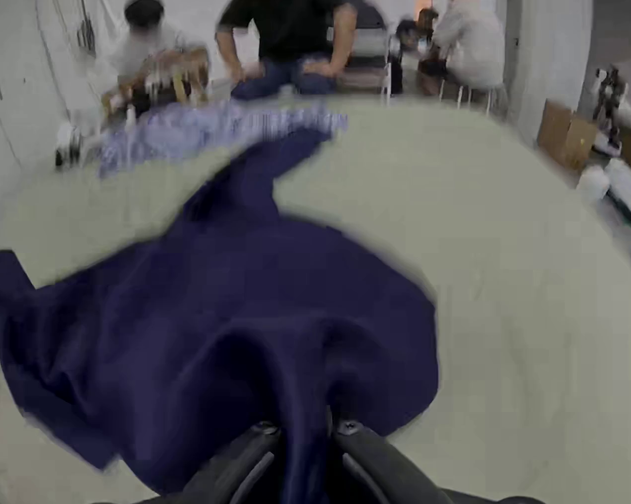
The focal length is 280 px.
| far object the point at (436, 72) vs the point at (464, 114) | the point at (436, 72) |
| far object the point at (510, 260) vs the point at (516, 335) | the point at (510, 260) |
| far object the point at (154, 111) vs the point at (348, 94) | the point at (348, 94) |
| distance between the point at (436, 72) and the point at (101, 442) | 238 centimeters |
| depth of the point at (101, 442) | 14 centimeters |
